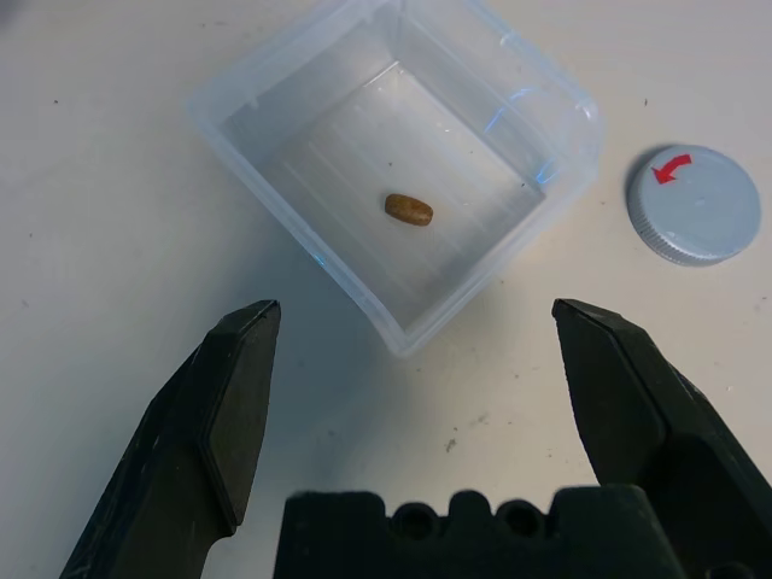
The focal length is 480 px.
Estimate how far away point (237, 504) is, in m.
0.09
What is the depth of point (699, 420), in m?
0.08
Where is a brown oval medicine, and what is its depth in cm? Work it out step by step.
Pixel: (409, 211)
Edge pixels: (385, 202), (432, 218)
Apparent span = √((432 - 385)² + (218 - 202)²) = 50 px
True span ≈ 1.9 cm
Depth = focal length · true span / apparent span = 480 · 1.9 / 50 = 18.2 cm
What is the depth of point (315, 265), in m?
0.19
